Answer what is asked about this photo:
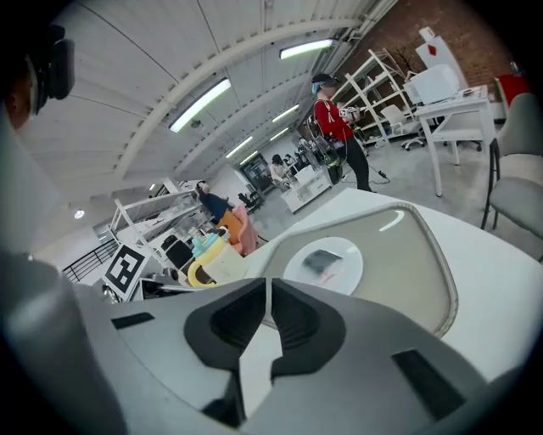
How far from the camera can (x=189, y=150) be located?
113.36 inches

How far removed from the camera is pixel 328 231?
0.27m

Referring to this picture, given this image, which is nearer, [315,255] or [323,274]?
[323,274]

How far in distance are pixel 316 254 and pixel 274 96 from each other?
3930 millimetres

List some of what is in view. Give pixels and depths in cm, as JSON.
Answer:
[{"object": "plate", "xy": [348, 270], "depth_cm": 16.8}]

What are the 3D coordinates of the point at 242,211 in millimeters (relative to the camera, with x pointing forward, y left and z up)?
(2027, 454, 45)

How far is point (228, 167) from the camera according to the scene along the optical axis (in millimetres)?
4302

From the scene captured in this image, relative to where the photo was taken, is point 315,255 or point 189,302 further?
point 315,255

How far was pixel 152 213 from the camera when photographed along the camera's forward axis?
191.0 centimetres

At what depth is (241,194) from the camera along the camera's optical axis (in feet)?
14.36

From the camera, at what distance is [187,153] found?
114.37 inches

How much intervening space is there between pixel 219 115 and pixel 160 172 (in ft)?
6.89

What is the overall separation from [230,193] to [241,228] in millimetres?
2808

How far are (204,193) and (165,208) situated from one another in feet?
3.26

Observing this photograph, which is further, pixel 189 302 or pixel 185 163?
pixel 185 163

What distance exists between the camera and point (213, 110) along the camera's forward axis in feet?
6.92

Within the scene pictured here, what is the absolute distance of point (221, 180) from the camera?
4.36 metres

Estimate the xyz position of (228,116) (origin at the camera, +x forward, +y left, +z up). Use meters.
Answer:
(2.662, 1.048, 2.465)
